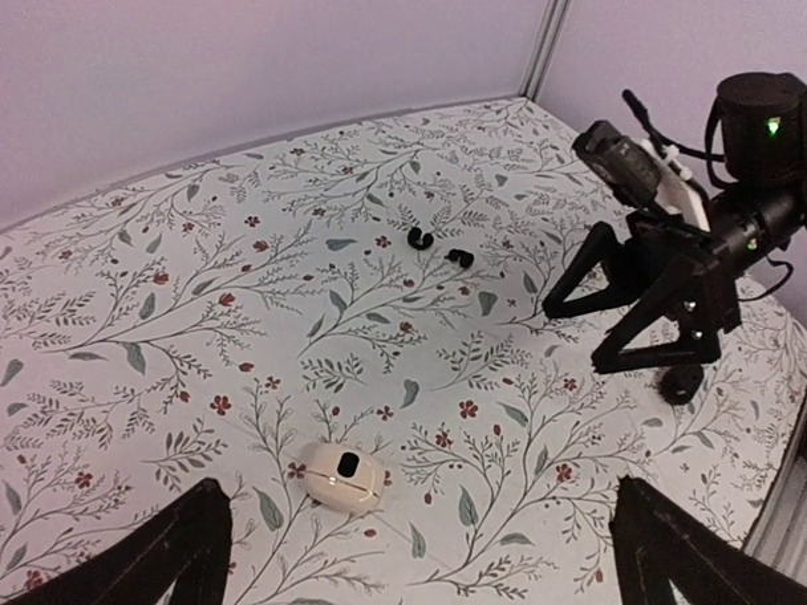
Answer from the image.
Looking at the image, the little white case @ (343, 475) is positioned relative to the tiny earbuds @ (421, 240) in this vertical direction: down.
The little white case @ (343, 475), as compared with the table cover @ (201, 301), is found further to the right in the image.
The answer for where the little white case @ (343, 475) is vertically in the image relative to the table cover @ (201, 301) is down.
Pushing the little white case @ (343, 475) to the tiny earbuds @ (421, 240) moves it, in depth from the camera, farther
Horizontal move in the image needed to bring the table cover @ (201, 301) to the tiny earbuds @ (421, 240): right.
